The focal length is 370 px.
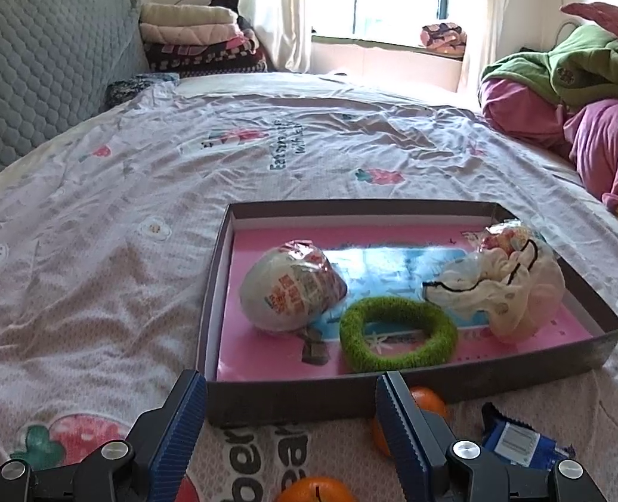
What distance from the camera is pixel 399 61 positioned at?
262.7 centimetres

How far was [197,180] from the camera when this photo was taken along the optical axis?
451 millimetres

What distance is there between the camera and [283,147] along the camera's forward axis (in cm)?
57.7

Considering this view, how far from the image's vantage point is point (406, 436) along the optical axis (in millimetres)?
82

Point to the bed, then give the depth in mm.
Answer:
(74,291), 255 mm

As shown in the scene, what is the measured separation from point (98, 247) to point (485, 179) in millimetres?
547

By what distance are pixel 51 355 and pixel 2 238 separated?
226 millimetres

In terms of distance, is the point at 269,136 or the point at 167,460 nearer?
the point at 167,460

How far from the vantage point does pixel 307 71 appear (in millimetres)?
2488

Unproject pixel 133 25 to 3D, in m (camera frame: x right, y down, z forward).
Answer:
(-0.748, -1.013, 1.267)

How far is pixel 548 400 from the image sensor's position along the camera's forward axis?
0.621 feet

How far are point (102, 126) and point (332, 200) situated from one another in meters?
0.601

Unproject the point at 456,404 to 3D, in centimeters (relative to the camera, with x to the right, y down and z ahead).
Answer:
(8.9, 8.9, 19.3)

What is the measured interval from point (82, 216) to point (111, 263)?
12.4cm

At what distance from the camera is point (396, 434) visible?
0.090 m

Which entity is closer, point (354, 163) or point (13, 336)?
point (13, 336)

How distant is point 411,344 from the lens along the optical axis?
0.230 meters

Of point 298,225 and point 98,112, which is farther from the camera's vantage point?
point 98,112
